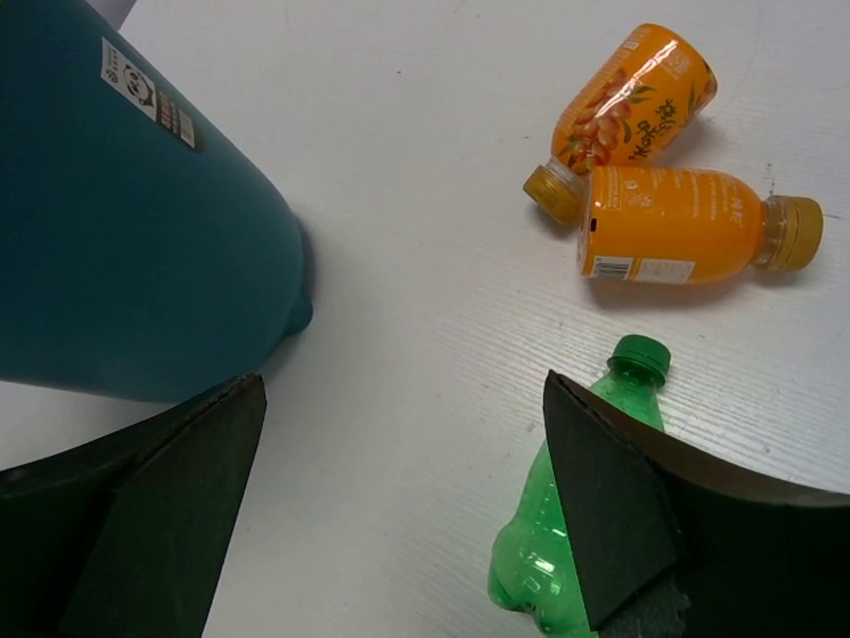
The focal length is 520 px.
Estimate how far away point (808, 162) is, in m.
0.31
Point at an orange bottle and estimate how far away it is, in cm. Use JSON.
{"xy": [656, 83], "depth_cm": 29.1}
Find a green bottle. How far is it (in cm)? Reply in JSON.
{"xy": [533, 578], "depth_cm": 24.4}
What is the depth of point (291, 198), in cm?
47.1
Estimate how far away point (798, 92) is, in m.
0.32
